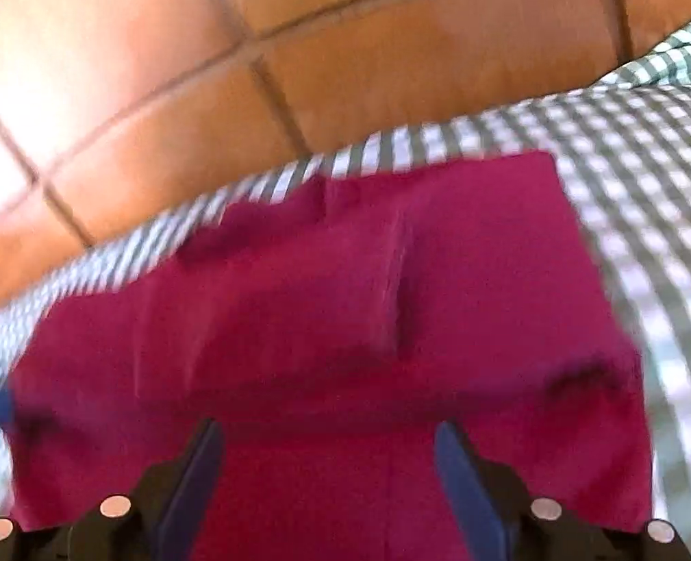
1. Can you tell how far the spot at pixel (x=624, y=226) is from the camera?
Around 0.219 meters.
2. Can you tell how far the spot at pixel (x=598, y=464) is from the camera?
Around 0.128 meters.
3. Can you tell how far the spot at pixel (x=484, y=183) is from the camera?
Around 0.236 meters.
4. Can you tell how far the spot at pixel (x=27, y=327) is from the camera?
Around 0.480 meters.
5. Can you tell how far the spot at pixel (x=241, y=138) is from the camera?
Around 0.458 meters.
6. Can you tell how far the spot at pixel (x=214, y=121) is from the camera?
Around 0.443 meters.
